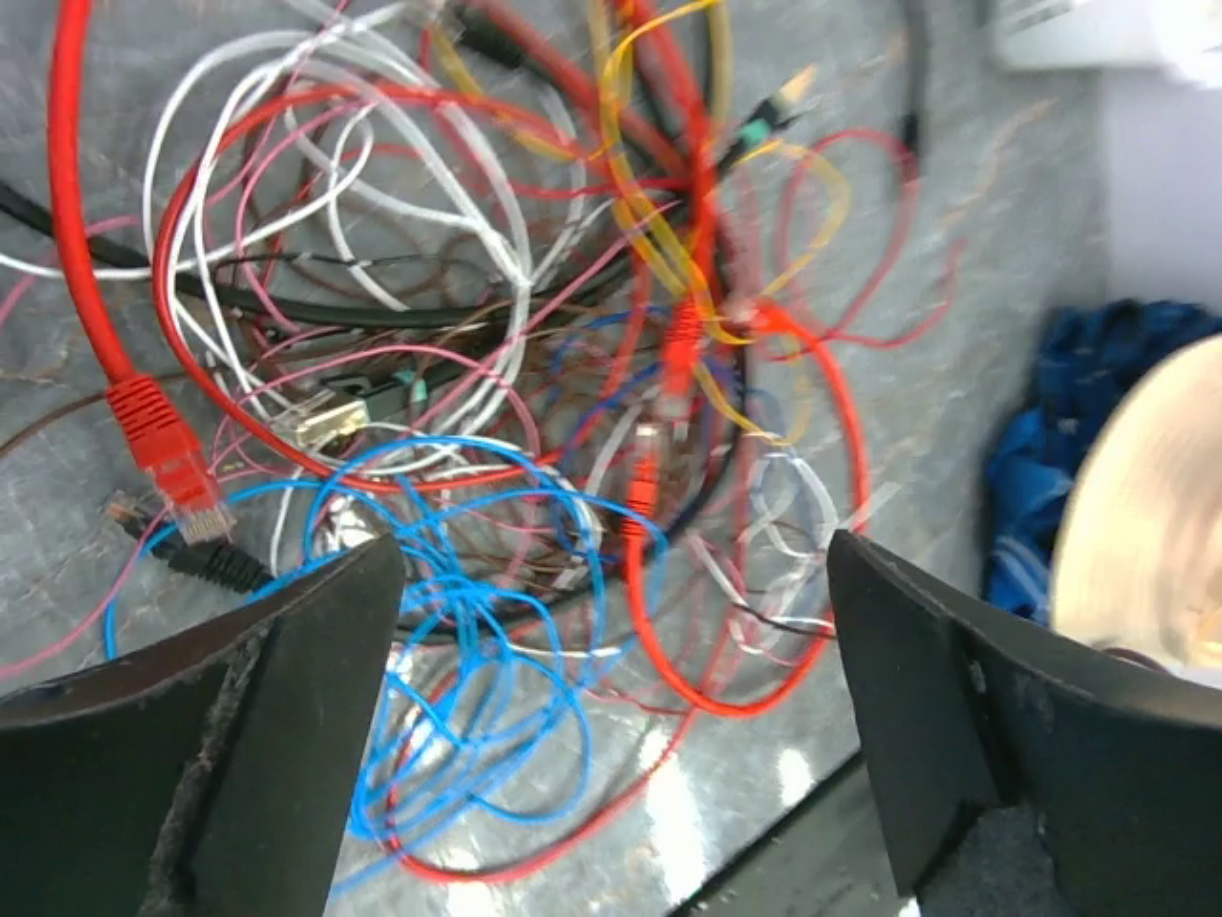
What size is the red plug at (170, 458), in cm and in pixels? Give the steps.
Real span ≈ 4.4 cm
Endpoints: (130, 378), (210, 539)
Span in the image = √((210 − 130)² + (539 − 378)²) = 180 px
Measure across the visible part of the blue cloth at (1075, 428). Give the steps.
Real span ≈ 21.8 cm
Endpoints: (985, 581), (1149, 305)
Span in the image = √((1149 − 985)² + (581 − 305)²) = 321 px
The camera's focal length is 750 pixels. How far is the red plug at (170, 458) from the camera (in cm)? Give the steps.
Distance = focal length × real span / span in the image = 750 × 4.4 / 180 = 18.3 cm
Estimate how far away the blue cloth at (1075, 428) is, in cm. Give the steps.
Distance = focal length × real span / span in the image = 750 × 21.8 / 321 = 50.9 cm
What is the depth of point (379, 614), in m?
0.14
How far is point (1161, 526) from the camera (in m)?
0.44
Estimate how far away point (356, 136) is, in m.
0.23
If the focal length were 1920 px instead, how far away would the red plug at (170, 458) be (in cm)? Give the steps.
Distance = focal length × real span / span in the image = 1920 × 4.4 / 180 = 46.9 cm
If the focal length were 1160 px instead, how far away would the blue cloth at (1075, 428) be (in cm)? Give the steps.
Distance = focal length × real span / span in the image = 1160 × 21.8 / 321 = 78.8 cm
